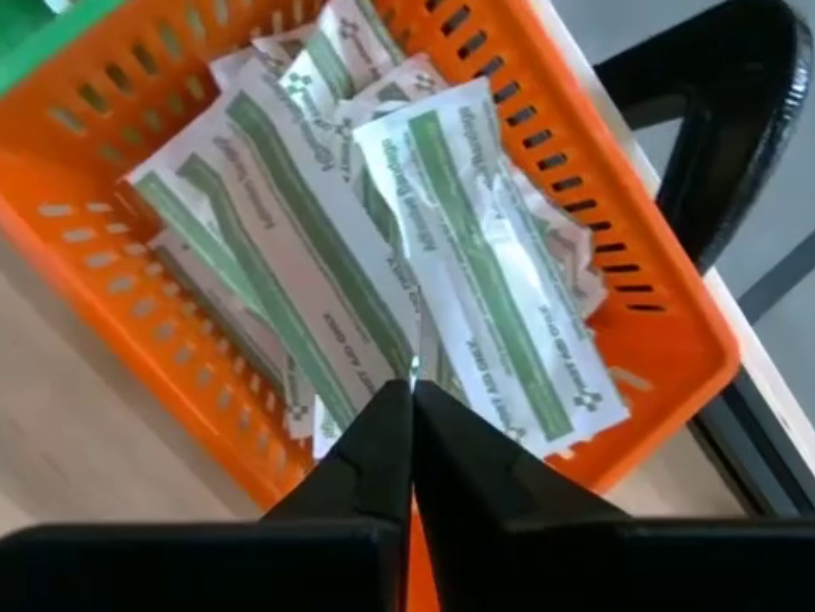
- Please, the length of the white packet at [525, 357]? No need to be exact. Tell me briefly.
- Probably 92 millimetres.
